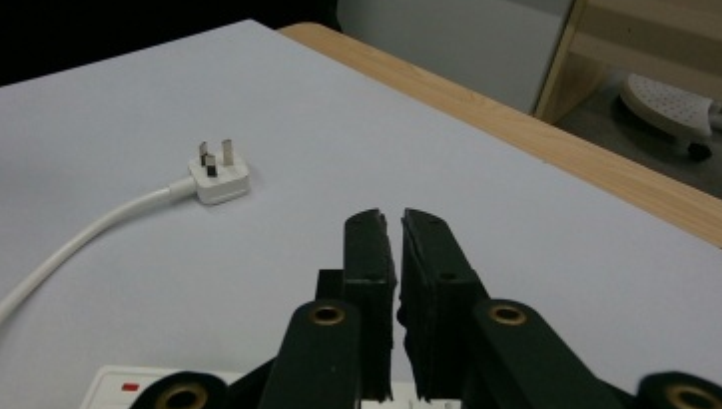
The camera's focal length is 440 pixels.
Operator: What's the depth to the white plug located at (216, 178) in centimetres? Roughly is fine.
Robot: 29 cm
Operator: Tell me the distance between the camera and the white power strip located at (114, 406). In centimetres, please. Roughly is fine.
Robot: 17 cm
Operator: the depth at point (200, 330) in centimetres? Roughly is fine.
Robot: 22 cm
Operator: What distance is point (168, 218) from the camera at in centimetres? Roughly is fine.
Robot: 28 cm
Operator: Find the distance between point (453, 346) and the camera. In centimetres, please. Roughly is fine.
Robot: 7 cm
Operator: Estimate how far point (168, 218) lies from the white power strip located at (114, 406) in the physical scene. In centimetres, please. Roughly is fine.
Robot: 14 cm
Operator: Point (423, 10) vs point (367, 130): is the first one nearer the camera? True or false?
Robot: false
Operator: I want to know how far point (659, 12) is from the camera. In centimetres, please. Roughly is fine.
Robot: 113 cm
